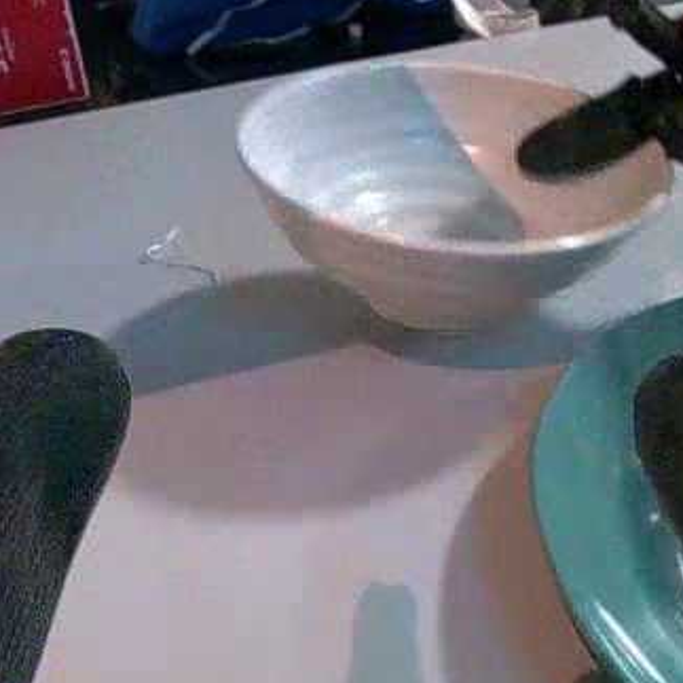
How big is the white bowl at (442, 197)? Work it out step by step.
Physical size: about 14.5 cm
Edges: (263, 197), (665, 197)
Apparent size = 665 - 263 = 402 px
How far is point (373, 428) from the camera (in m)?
0.32
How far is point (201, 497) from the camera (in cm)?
29.3
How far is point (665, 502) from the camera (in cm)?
9.9
